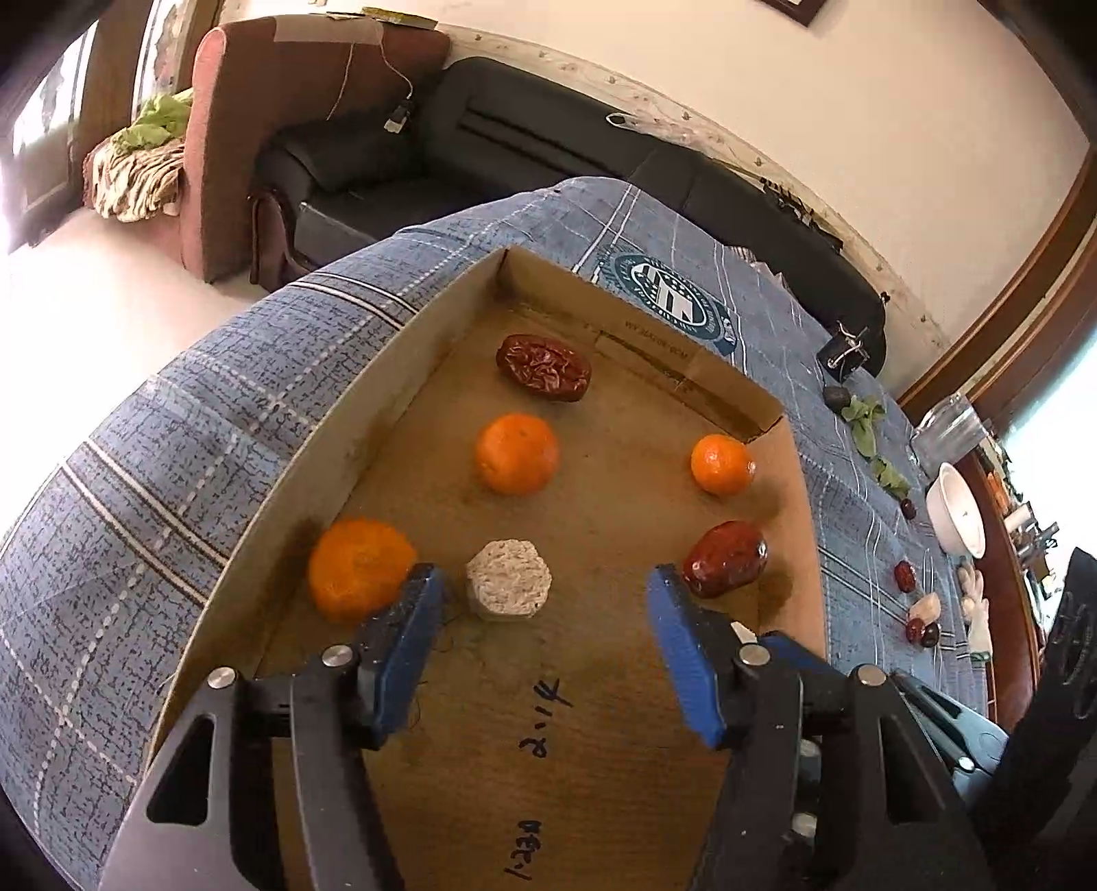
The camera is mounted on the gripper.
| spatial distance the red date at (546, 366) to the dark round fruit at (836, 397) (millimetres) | 382 |
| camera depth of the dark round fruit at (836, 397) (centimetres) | 38.8 |
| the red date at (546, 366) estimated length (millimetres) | 44 |
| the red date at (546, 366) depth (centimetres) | 18.8 |
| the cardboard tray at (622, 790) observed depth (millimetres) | 111 |
